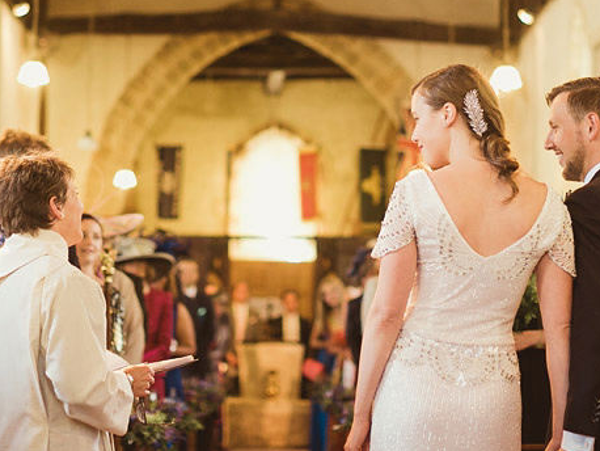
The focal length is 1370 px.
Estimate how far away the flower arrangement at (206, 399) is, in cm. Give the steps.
Endpoints: (203, 380), (203, 426)
Physical size ≈ 29.3 cm
Apparent size = 426 - 380 = 46 px
Depth = focal length · physical size / apparent size = 1370 · 29.3 / 46 = 872.6 cm
